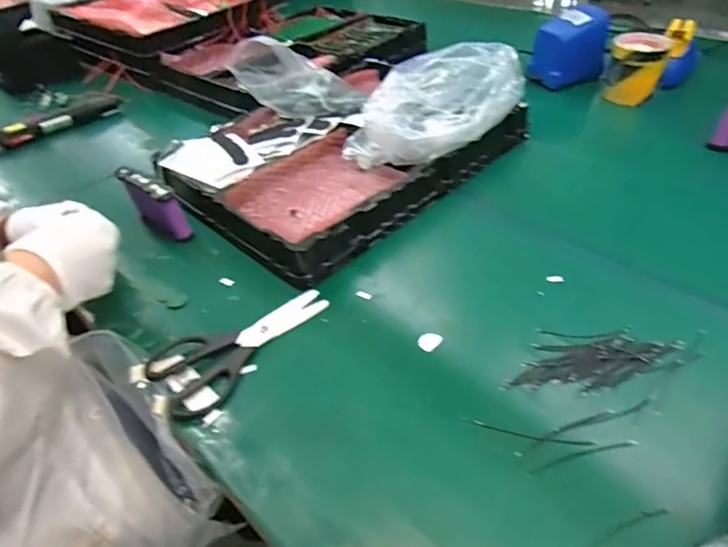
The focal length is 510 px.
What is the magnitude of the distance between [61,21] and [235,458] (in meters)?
1.35

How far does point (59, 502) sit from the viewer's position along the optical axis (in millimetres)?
550

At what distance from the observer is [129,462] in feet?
1.85

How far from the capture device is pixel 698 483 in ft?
1.30

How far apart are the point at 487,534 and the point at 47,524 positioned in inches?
18.64

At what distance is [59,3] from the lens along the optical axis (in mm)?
1369

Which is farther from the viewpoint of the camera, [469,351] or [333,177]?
[333,177]

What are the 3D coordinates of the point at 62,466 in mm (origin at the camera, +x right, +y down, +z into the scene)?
(-342, 219, 574)

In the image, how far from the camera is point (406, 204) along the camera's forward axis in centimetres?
67.1

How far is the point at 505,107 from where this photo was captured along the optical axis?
698 mm

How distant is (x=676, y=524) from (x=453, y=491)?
0.530 feet

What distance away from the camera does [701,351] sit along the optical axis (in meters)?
0.50

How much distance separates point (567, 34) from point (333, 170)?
0.53 metres

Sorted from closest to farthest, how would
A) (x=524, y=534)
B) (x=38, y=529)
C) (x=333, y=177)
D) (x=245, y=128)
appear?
(x=524, y=534), (x=38, y=529), (x=333, y=177), (x=245, y=128)

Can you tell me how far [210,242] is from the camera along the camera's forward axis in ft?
2.15

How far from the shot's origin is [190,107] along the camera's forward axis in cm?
112.1

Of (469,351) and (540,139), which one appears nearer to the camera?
(469,351)

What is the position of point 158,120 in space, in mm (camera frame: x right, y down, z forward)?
(-444, -331, 1092)

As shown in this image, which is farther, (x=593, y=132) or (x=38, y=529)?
(x=593, y=132)

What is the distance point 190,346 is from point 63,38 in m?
1.12

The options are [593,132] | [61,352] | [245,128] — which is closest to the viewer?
[61,352]

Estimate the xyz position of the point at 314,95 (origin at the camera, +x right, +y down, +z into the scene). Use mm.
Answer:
(-75, -272, 774)

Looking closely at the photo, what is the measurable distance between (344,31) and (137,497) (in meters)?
1.02
